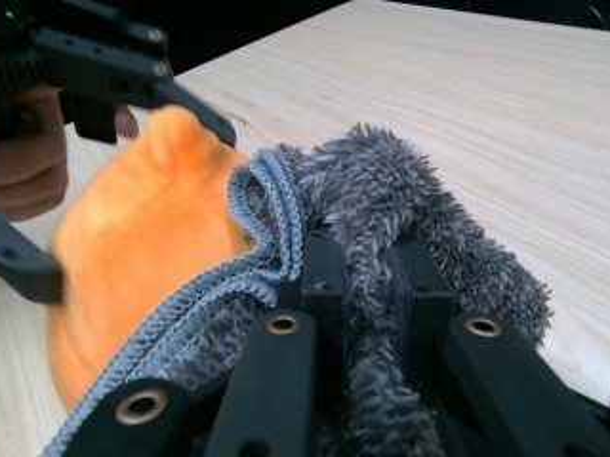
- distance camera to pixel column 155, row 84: 169 millimetres.
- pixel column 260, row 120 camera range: 409 millimetres.
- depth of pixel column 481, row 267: 99 millimetres.
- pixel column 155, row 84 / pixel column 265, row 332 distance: 138 millimetres.
